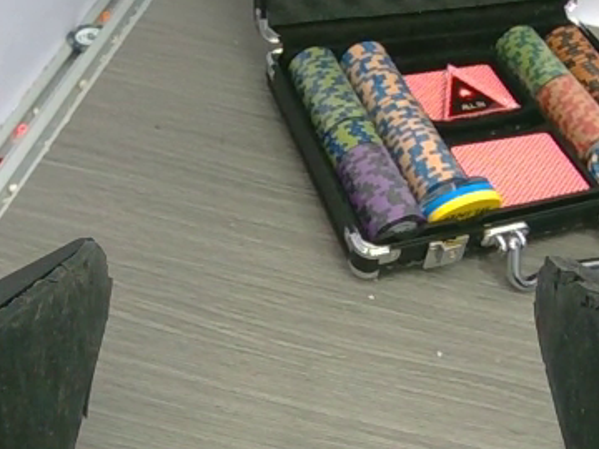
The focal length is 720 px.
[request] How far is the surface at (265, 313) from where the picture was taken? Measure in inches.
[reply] Estimated at 17.5 inches.
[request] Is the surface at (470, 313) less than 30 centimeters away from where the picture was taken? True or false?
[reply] false
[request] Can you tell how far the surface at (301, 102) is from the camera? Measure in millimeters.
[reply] The camera is 531 millimeters from the surface at (301, 102).
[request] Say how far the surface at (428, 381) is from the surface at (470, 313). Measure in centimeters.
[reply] Close to 5.9 centimeters.
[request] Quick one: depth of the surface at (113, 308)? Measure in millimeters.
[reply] Around 438 millimeters.
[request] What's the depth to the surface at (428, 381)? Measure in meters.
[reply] About 0.426 meters from the camera.
